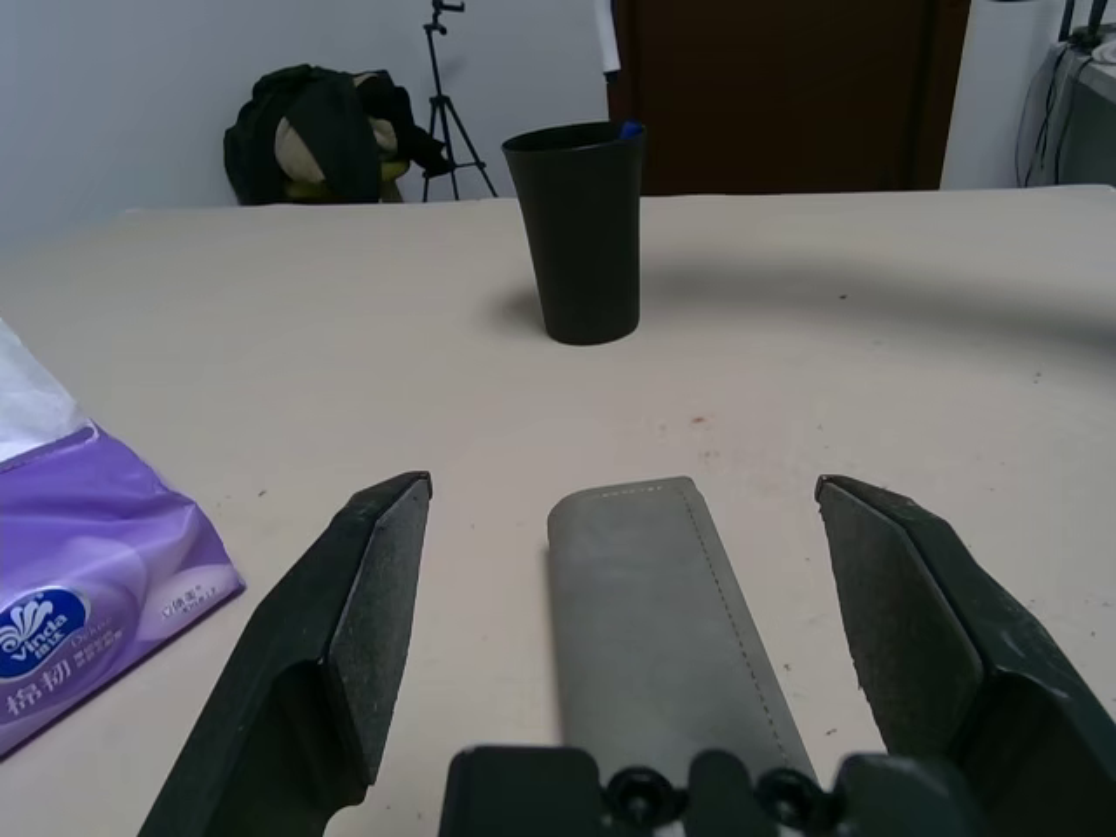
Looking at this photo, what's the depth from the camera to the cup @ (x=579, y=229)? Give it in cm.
about 37.2 cm

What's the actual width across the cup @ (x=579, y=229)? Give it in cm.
about 6.4 cm

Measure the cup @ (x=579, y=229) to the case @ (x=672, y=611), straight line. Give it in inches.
about 9.4 in

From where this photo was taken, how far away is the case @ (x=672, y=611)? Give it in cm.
about 19.7 cm

